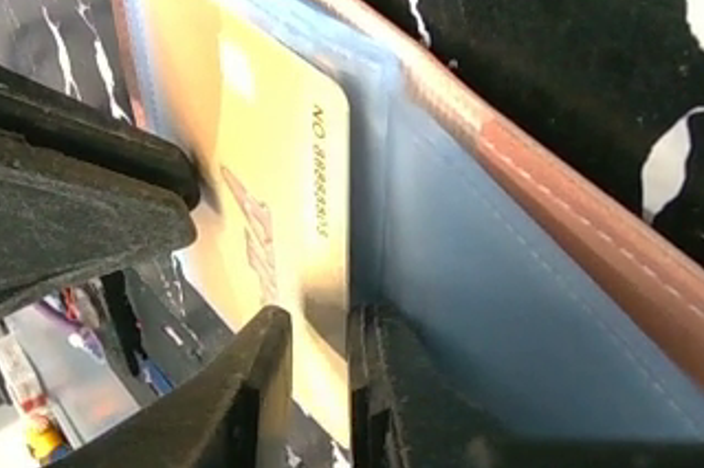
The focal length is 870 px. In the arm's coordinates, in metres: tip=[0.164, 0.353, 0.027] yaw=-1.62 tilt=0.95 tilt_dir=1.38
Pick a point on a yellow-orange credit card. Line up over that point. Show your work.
Yellow-orange credit card: pixel (260, 119)
Going straight down, the gripper lands at: (333, 310)
Gap right in the image ≈ -0.022 m
Gap up in the image ≈ 0.028 m
Image right, in the arm's axes = (cos(yaw), sin(yaw)) = (cos(-1.62), sin(-1.62)) = (-0.049, -0.999)
Image up, in the arm's axes = (-sin(yaw), cos(yaw)) = (0.999, -0.049)
Move = gap right × image right + gap up × image up = -0.022 × (-0.049, -0.999) + 0.028 × (0.999, -0.049) = (0.029, 0.021) m
Goal = tip + move = (0.164, 0.353) + (0.029, 0.021) = (0.193, 0.374) m
Distance to move = √(0.029² + 0.021²) = 0.036 m
Already lined up (within 0.02 m)? 0.036 ≥ 0.02, so no
